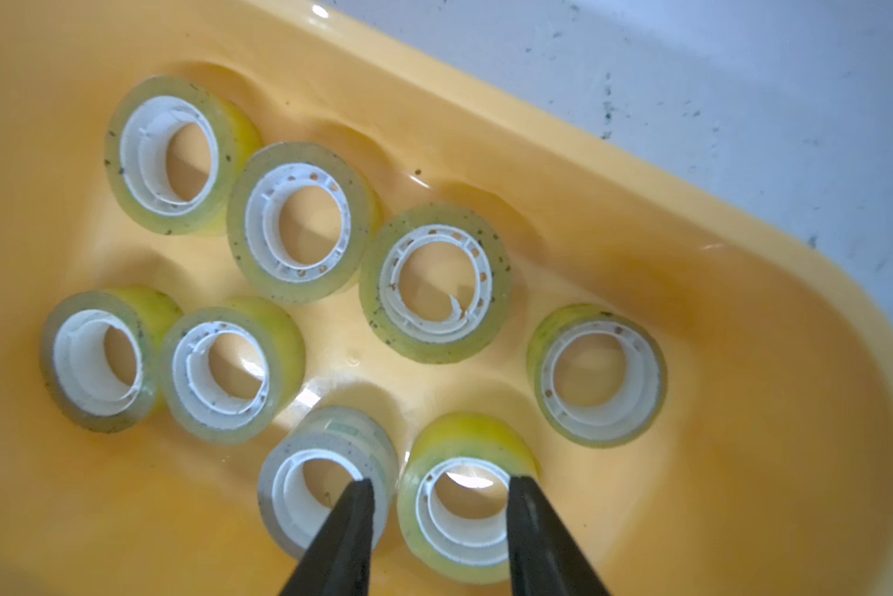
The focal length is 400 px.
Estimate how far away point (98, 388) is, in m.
0.148
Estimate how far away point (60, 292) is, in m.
0.151
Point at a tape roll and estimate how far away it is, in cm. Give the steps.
Position in the image: (98, 401)
Endpoints: (89, 429), (119, 288)
Size in the image = sqrt((119 - 89)**2 + (429 - 288)**2) = 144 px
Actual size ~ 4.9 cm
Distance = focal length * actual size / size in the image = 400 * 4.9 / 144 = 13.6 cm
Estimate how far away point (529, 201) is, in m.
0.121
